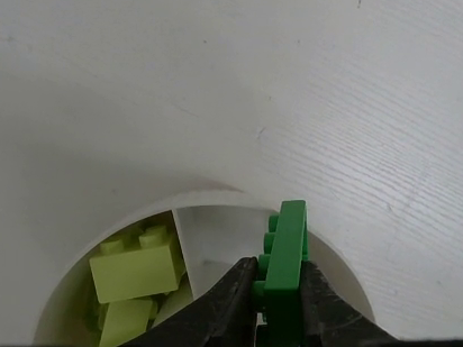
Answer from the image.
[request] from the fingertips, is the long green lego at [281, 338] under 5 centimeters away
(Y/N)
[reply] Y
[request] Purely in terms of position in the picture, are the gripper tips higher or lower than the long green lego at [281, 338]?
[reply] higher
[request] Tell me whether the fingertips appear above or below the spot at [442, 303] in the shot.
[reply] above
